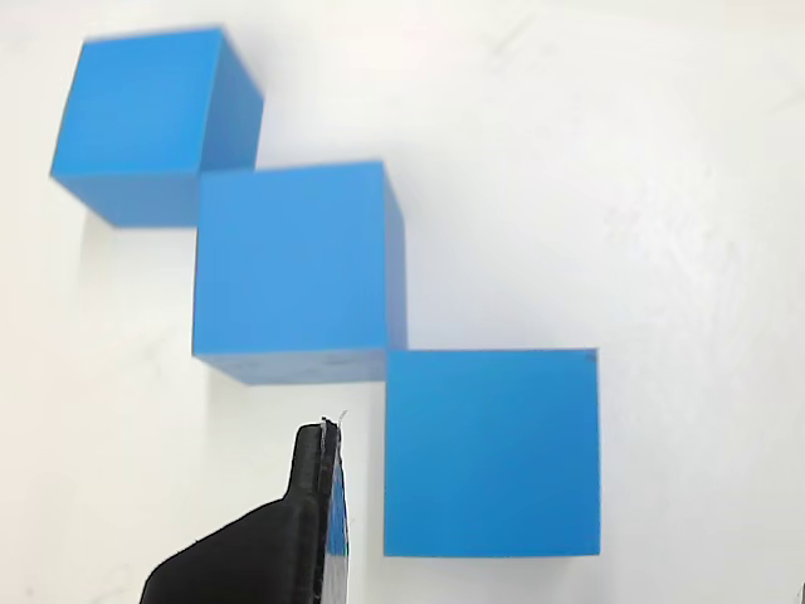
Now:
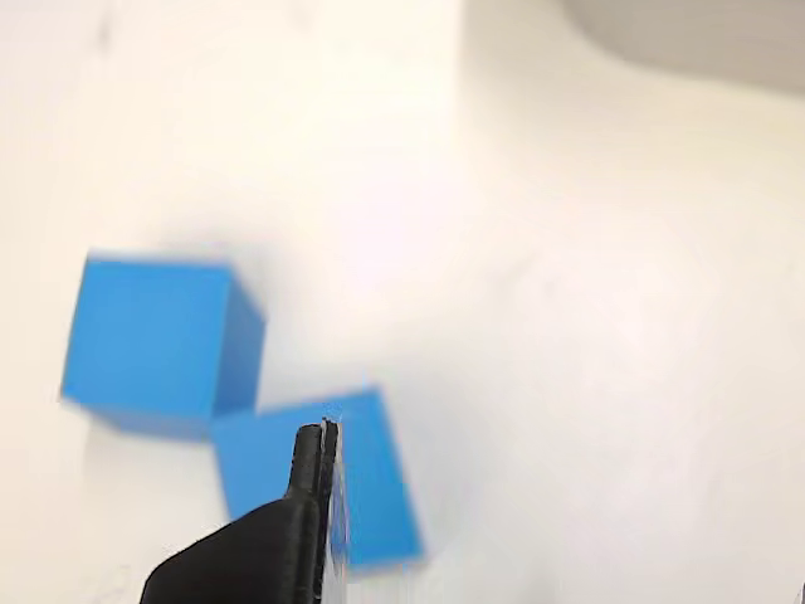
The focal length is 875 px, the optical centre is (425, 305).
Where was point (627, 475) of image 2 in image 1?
[639, 221]
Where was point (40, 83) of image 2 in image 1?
out of view
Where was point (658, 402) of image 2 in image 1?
[666, 151]
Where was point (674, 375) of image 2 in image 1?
[680, 126]
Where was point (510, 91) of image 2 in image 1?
out of view
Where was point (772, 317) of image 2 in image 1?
[774, 77]
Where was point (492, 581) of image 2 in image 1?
[507, 332]
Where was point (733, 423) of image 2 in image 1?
[744, 174]
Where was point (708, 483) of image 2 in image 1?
[724, 232]
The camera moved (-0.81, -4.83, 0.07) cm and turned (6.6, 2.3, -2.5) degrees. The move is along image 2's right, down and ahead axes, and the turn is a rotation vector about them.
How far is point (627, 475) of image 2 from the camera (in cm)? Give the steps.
Match in image 1: (639, 221)
Lens distortion: too large to triangulate
Depth ~ 27.2 cm
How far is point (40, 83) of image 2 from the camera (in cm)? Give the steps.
Match in image 1: out of view, so can't triangulate
Depth ~ 33.0 cm
